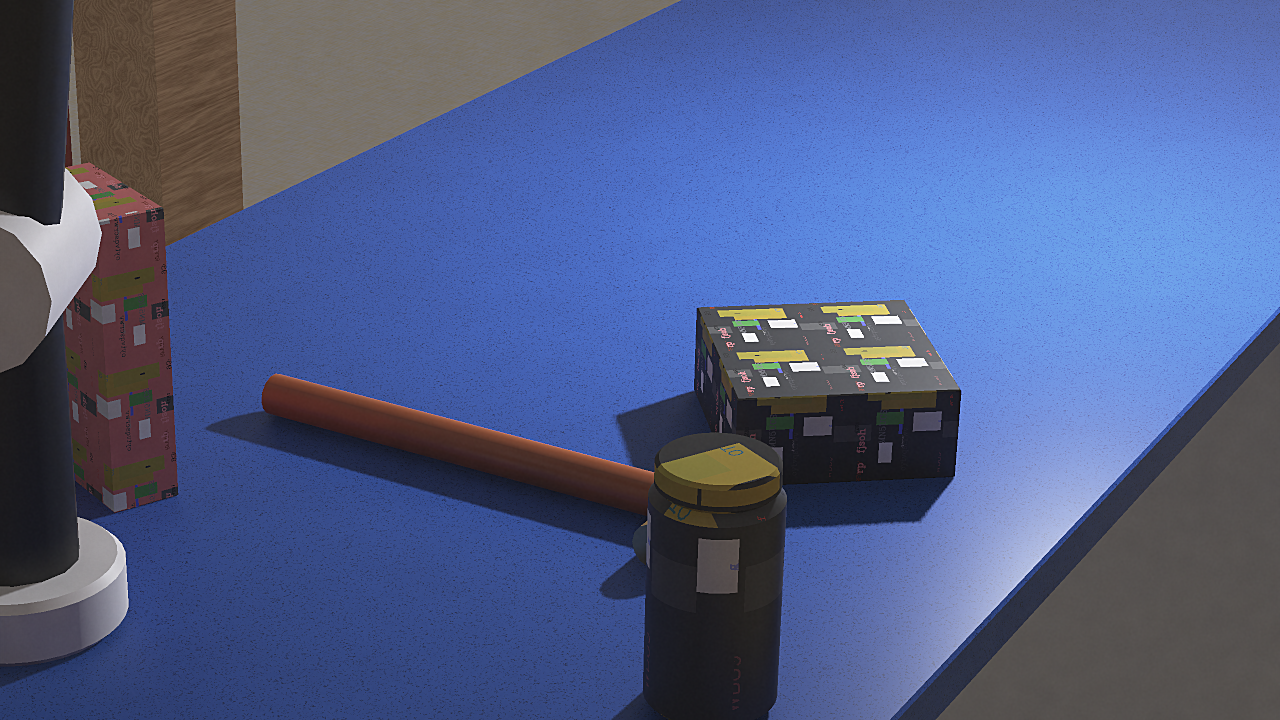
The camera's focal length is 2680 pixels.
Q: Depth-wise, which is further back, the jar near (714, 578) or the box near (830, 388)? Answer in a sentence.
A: The more distant is the box.
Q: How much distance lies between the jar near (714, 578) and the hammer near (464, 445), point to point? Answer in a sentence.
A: I'd say 1.0 ft.
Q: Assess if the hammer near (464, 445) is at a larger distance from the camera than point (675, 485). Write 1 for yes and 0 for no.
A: 1
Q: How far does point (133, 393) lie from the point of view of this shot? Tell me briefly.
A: About 4.8 ft from the camera.
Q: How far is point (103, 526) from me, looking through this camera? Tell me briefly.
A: 4.9 ft.
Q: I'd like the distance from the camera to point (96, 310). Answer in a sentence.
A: Point (96, 310) sits about 4.8 ft away.
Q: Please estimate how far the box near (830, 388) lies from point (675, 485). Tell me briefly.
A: roughly 1.0 ft
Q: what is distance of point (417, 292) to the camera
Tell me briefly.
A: 5.9 ft, roughly.
